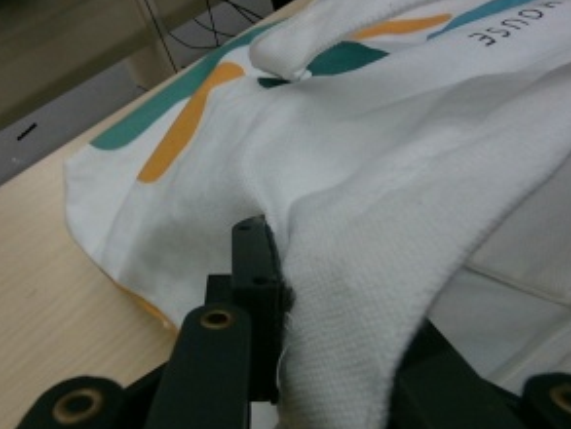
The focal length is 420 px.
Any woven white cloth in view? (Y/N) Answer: Y.
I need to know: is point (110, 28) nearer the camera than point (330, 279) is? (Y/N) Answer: N.
